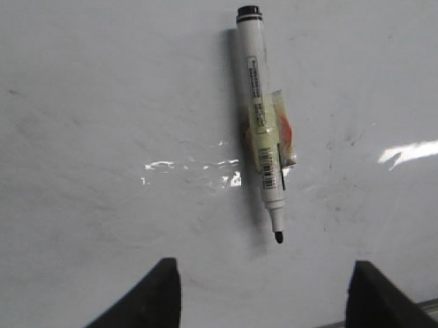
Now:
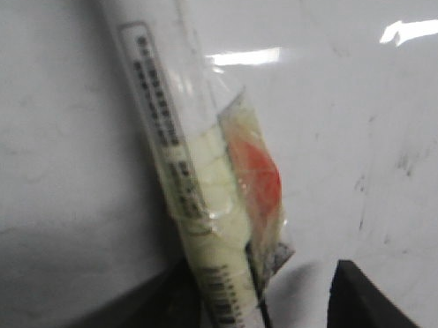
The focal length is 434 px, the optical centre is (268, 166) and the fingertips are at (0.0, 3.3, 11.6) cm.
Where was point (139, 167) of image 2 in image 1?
[236, 122]
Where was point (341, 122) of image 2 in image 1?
[318, 114]
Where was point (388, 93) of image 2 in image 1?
[339, 104]
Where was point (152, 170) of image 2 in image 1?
[240, 120]
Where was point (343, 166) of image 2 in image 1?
[319, 135]
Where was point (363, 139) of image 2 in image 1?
[328, 124]
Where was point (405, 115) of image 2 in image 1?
[348, 115]
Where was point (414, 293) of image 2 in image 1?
[362, 210]
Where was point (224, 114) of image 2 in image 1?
[274, 93]
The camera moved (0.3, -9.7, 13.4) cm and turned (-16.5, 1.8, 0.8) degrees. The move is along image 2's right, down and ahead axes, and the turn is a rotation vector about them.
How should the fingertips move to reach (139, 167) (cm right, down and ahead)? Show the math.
Match in image 1: (236, 122)
Lens distortion: small
With the camera's turn undone = (236, 122) rotated by (16.5, -1.8, -0.8) degrees = (218, -12)
Parallax in y = -12 − 167 = -179 px
Pixels from centre = -12 − 166 = -178 px
Depth = (focal length × move down − pixels from centre × move ahead) / parallax = (434 × (-9.7) − (-178) × 13.4) / (-179) = (-4209.8 − (-2385.2)) / (-179) = -1824.6 / (-179) = 10.2 cm
Right of the camera = (x − centre x) × depth / focal length = (139 − 268) × 10.2 / 434 = -3.0 cm
Down from the camera = (y − centre y) × depth / focal length = (167 − 166) × 10.2 / 434 = 0.0 cm
From the fingertips = (right, down, depth) − fingertips = (-3.0, 0.0, 10.2) − (0.0, 3.3, 11.6) = (-3.0, -3.3, -1.4) cm
Would the fingertips close on that exact spot? no
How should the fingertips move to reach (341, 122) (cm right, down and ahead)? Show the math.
Match in image 1: (318, 114)
Lens distortion: small
With the camera's turn undone = (318, 114) rotated by (16.5, -1.8, -0.8) degrees = (306, -21)
Parallax in y = -21 − 122 = -143 px
Pixels from centre = -21 − 166 = -187 px
Depth = (focal length × move down − pixels from centre × move ahead) / parallax = (434 × (-9.7) − (-187) × 13.4) / (-143) = (-4209.8 − (-2505.8)) / (-143) = -1704 / (-143) = 11.9 cm
Right of the camera = (x − centre x) × depth / focal length = (341 − 268) × 11.9 / 434 = 2.0 cm
Down from the camera = (y − centre y) × depth / focal length = (122 − 166) × 11.9 / 434 = -1.2 cm
From the fingertips = (right, down, depth) − fingertips = (2.0, -1.2, 11.9) − (0.0, 3.3, 11.6) = (2.0, -4.5, 0.3) cm
Would the fingertips close on that exact spot? no
